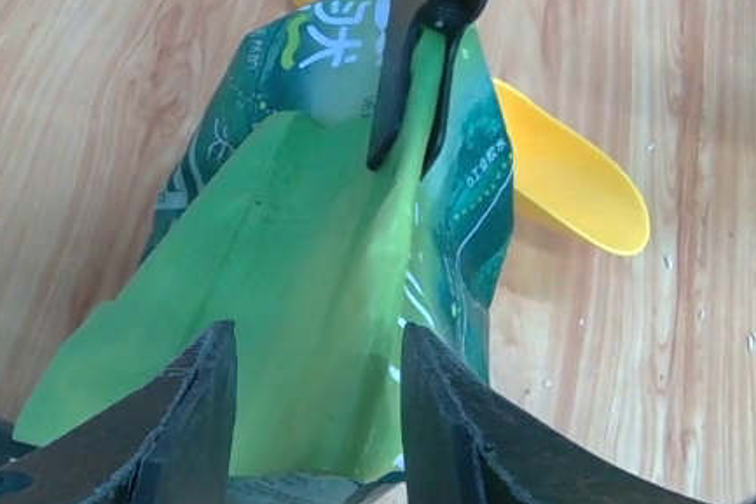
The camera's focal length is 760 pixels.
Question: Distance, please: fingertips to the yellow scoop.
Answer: 26.3 centimeters

